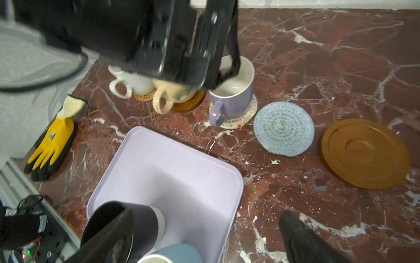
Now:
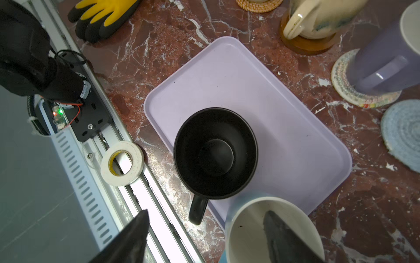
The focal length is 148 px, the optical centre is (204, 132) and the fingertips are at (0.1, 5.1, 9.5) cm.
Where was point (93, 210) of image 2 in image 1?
out of view
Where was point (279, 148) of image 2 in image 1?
[192, 191]
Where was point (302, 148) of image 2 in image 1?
[209, 183]
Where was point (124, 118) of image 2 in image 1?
[77, 230]
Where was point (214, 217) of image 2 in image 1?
out of view
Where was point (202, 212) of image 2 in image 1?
out of view
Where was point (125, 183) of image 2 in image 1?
out of view
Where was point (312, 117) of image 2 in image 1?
[205, 155]
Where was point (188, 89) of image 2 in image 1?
[118, 179]
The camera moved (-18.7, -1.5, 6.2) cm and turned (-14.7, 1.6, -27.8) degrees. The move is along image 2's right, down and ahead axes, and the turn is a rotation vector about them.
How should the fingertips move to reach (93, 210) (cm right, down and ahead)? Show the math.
Match in image 1: out of view, so can't triangulate
Estimated depth ≈ 25.3 cm
Right of the camera ≈ -19.2 cm
Down from the camera ≈ 12.4 cm
From the fingertips = (right, down, depth) − fingertips = (-19.2, 12.4, 25.3) − (0.1, 5.1, 9.5) = (-19.3, 7.3, 15.8) cm
Is that point where the fingertips would close? no
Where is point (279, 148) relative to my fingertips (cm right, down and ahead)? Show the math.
Match in image 1: (192, 191)
Lens distortion: small
With the camera's turn undone = (192, 191) rotated by (14.7, -1.6, 27.8) degrees = (173, 139)
Parallax in x = 173 − 279 = -106 px
Pixels from centre = 173 − 204 = -31 px
Depth = (focal length × move right − pixels from centre × move ahead) ÷ parallax = (148 × (-18.7) − (-31) × 6.2) ÷ (-106) = (-2767.6 − (-192.2)) ÷ (-106) = -2575.4 ÷ (-106) = 24.3 cm
Right of the camera ≈ 12.2 cm
Down from the camera ≈ 2.4 cm
From the fingertips = (right, down, depth) − fingertips = (12.2, 2.4, 24.3) − (0.1, 5.1, 9.5) = (12.1, -2.7, 14.8) cm
Is that point where the fingertips would close? no
